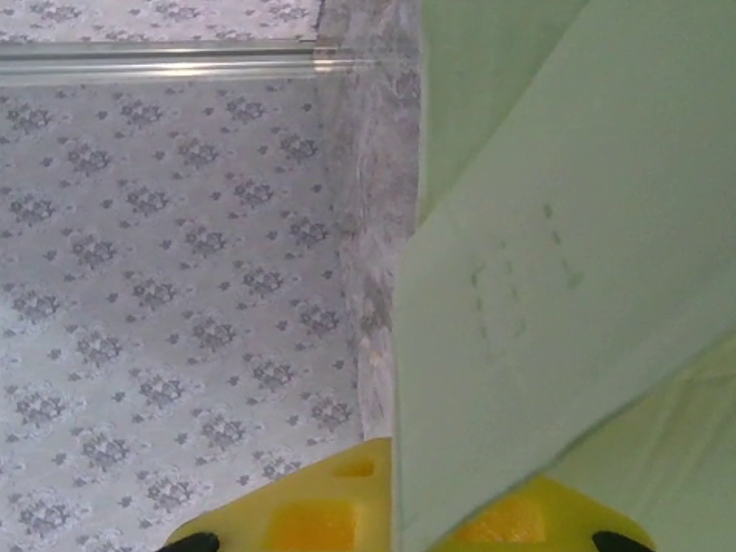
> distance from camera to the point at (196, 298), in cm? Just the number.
75.1
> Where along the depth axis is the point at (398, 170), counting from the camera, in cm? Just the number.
45.2
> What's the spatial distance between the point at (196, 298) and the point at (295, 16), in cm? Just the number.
37.1
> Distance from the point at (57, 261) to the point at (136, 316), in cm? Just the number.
11.3
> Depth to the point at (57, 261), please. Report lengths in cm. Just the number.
72.8
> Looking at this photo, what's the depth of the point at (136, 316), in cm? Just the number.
73.5
